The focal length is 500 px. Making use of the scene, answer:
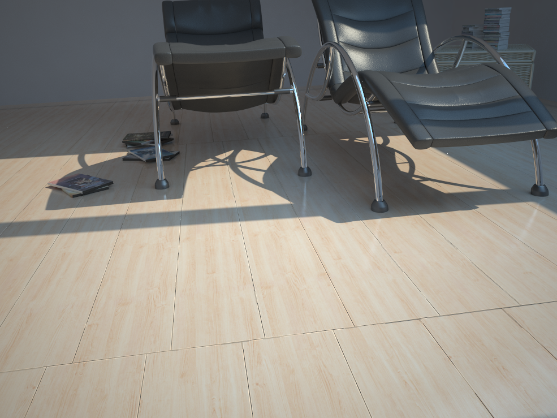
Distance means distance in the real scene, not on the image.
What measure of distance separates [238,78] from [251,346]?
6.25ft

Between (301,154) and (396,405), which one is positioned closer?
(396,405)

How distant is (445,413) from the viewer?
3.52 feet

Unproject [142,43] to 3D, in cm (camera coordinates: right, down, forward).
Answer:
(-146, -177, 539)

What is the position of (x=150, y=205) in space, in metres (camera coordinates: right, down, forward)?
(-0.61, -0.02, 2.37)

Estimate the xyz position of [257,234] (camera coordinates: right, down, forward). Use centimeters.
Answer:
(-8, 10, 200)

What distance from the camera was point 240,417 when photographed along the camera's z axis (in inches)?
42.9

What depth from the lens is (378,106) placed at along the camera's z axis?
89.4 inches

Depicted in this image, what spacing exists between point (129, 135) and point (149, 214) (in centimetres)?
152

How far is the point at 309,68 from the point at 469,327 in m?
4.80

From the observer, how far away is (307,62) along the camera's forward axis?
5.72m

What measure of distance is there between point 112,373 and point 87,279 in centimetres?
55

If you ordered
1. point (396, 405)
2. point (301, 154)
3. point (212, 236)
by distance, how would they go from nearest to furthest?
point (396, 405) < point (212, 236) < point (301, 154)

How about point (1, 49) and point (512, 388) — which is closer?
point (512, 388)

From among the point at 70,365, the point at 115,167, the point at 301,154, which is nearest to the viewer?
the point at 70,365

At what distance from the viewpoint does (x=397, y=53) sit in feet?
10.2

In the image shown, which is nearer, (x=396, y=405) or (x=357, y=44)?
(x=396, y=405)

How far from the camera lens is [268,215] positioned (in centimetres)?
219

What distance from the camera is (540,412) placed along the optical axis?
106 cm

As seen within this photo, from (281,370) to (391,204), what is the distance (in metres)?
1.21

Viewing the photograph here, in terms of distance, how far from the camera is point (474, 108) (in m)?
2.11

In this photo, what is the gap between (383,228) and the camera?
2.01 meters

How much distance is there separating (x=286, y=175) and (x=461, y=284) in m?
1.33
